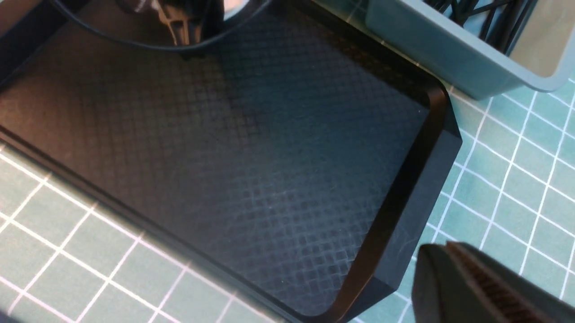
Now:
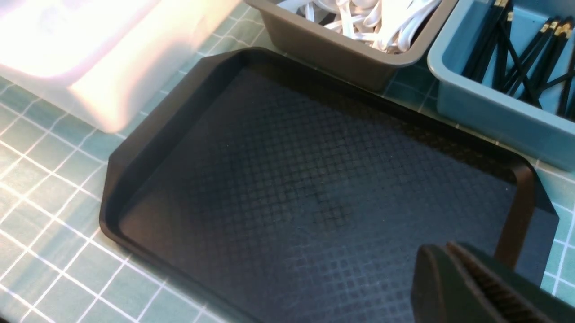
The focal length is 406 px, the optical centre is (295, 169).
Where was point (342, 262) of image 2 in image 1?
[250, 170]
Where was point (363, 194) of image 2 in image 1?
[279, 103]
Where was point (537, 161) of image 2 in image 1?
[451, 87]
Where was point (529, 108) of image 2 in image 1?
[458, 30]
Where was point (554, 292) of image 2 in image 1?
[446, 210]
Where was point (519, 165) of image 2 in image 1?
[435, 89]
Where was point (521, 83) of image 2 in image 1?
[449, 6]
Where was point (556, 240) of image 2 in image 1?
[455, 163]
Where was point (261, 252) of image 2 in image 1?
[163, 154]
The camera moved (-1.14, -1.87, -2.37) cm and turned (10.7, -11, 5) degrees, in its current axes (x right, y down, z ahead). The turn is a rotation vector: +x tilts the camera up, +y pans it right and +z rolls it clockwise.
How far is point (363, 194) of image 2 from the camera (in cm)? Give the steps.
Same point in image 1: (279, 103)
Lens distortion: small
Corrected for the turn = (279, 103) rotated by (-10.7, 11, -5) degrees = (355, 177)
Disparity in y = 177 - 194 = -17 px
Pixels from centre = 177 - 169 = 8 px
Depth = (focal length · move down - pixels from centre · move ahead) / disparity = (406 · (-1.87) - 8 · (-2.37)) / (-17) = (-759.22 - (-18.96)) / (-17) = -740.26 / (-17) = 43.5 cm
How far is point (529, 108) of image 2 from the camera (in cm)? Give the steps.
Same point in image 1: (458, 30)
Lens distortion: small
Corrected for the turn = (458, 30) rotated by (-10.7, 11, -5) degrees = (535, 84)
Disparity in y = 84 - 108 = -24 px
Pixels from centre = 84 - 169 = -85 px
Depth = (focal length · move down - pixels from centre · move ahead) / disparity = (406 · (-1.87) - (-85) · (-2.37)) / (-24) = (-759.22 - 201.45) / (-24) = -960.67 / (-24) = 40.0 cm
